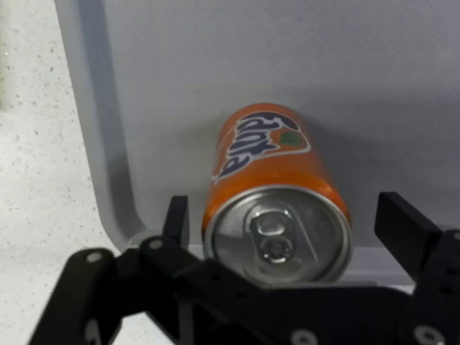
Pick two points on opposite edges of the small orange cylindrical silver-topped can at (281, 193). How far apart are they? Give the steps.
True size ~ 5.0 cm
Edge pixels: (207, 195), (339, 193)
Apparent size = sqrt((339 - 207)**2 + (195 - 193)**2) = 132 px
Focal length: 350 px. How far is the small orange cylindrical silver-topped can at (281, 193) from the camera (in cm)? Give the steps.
Depth = focal length * true size / apparent size = 350 * 5.0 / 132 = 13.3 cm
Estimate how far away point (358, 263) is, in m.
0.244
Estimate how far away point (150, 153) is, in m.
0.229
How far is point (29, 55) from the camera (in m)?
0.209
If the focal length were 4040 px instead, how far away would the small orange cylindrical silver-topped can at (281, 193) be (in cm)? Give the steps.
Depth = focal length * true size / apparent size = 4040 * 5.0 / 132 = 153.0 cm
